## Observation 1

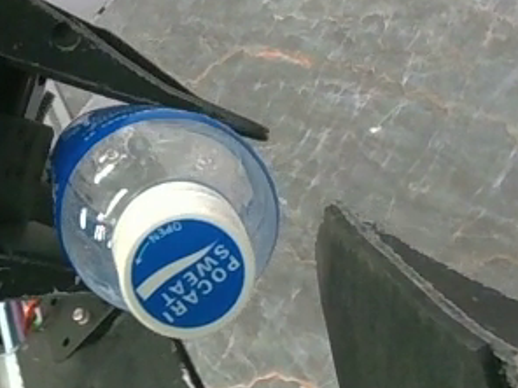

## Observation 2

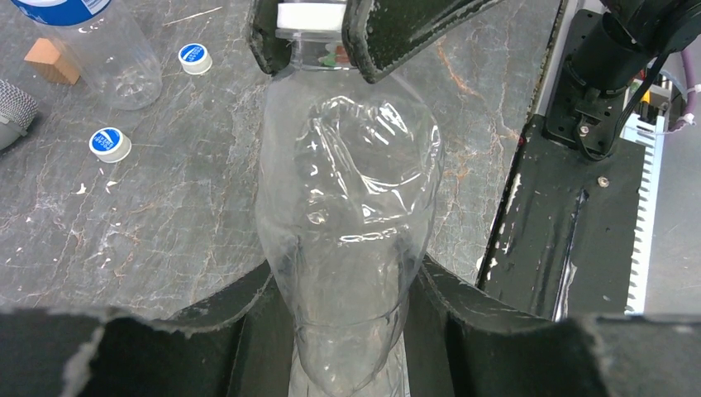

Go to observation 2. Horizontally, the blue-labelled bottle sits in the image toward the left.
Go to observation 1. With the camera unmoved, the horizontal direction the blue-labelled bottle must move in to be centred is right.
